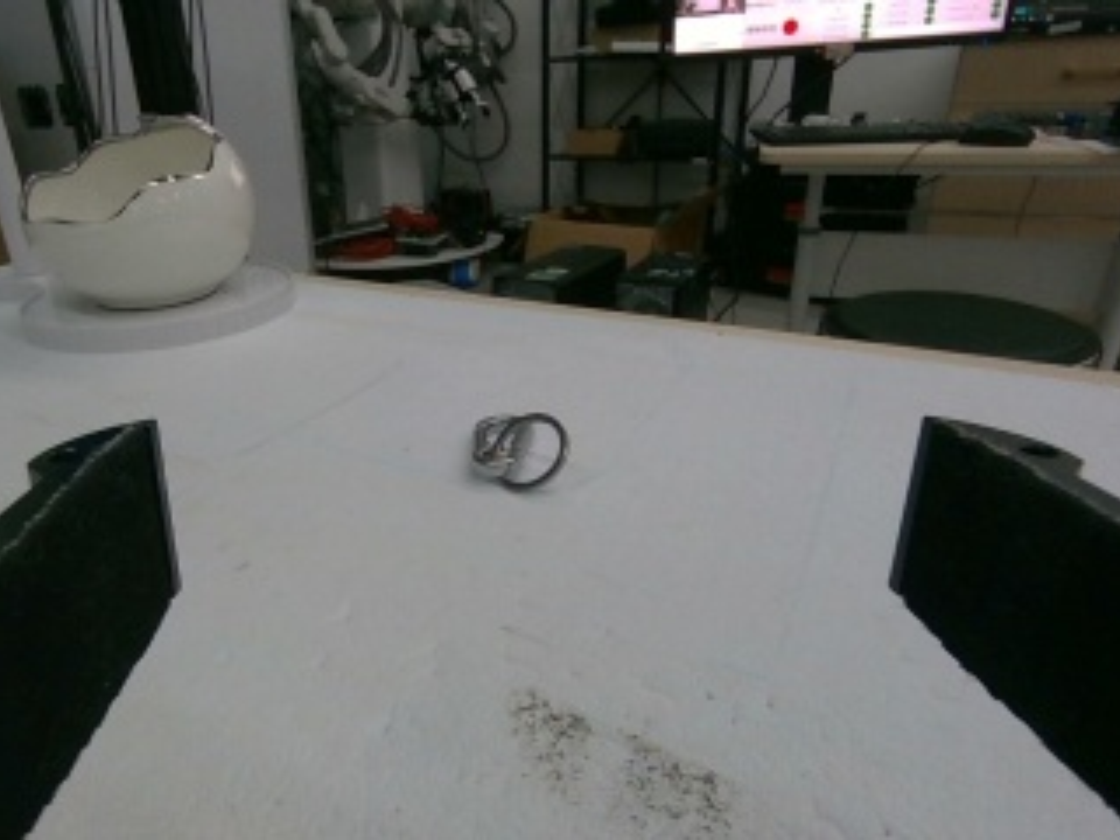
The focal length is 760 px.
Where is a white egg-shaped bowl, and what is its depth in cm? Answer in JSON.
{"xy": [138, 218], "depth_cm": 40.9}
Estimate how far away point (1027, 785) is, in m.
0.147
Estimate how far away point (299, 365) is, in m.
0.390
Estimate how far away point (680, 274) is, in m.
1.781
